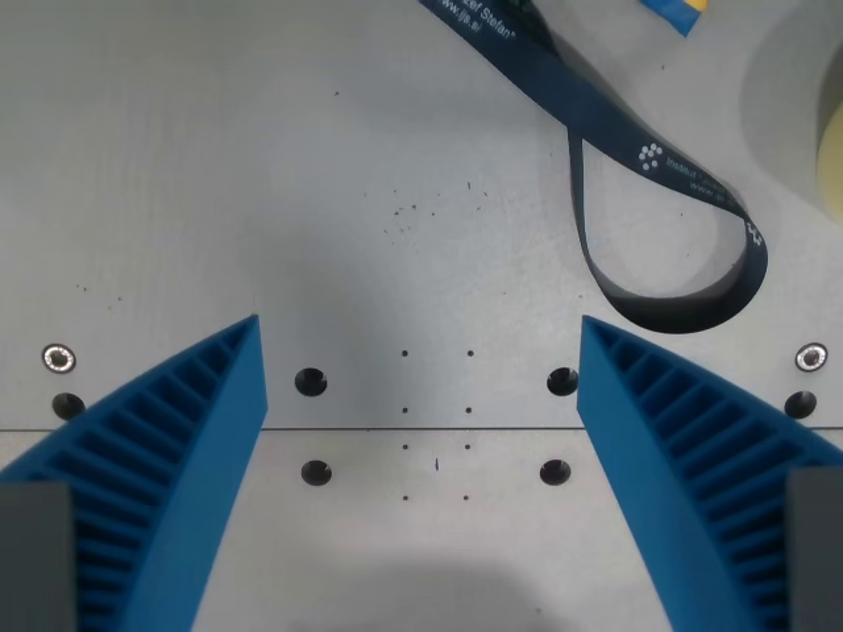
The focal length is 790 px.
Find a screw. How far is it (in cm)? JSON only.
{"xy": [58, 357], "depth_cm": 43.5}
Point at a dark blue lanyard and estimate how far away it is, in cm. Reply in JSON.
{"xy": [617, 129], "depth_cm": 37.1}
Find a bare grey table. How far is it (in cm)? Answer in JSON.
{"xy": [198, 198], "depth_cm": 39.8}
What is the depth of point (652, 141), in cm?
37.8
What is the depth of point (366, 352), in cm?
43.7
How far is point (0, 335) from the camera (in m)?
0.43
